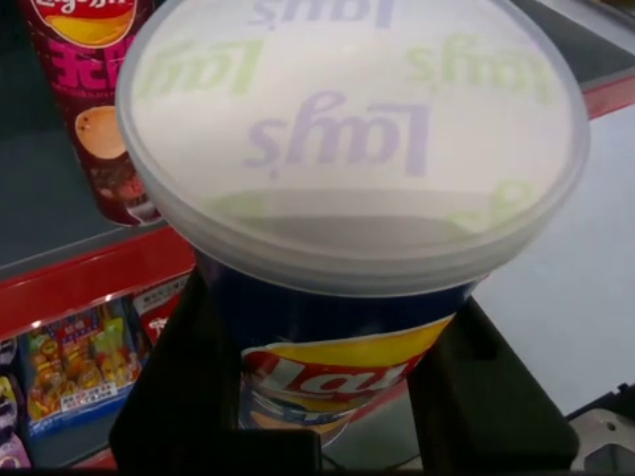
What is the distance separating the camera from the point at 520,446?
6.9 cm

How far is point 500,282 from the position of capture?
4.832ft

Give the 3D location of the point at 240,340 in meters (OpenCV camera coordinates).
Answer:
(-0.014, 0.019, 0.078)

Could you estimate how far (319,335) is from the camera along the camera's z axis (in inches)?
2.56

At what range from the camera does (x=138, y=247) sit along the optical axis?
29.6 cm

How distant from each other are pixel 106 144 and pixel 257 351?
21.7 centimetres

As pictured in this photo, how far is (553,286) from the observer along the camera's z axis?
1496 millimetres

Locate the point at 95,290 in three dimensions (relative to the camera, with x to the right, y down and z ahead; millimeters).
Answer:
(-155, 37, 292)

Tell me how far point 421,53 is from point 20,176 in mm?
355

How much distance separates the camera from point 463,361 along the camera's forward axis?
0.08 meters

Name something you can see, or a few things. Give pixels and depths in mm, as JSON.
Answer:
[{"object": "held can", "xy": [351, 119], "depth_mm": 59}]

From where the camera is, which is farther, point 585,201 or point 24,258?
point 585,201

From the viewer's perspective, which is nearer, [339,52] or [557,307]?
[339,52]

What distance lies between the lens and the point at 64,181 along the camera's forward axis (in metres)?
0.32

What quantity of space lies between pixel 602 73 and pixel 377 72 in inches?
22.28

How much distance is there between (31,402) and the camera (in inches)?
22.07

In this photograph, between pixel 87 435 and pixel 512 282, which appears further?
pixel 512 282

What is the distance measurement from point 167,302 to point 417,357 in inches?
25.44
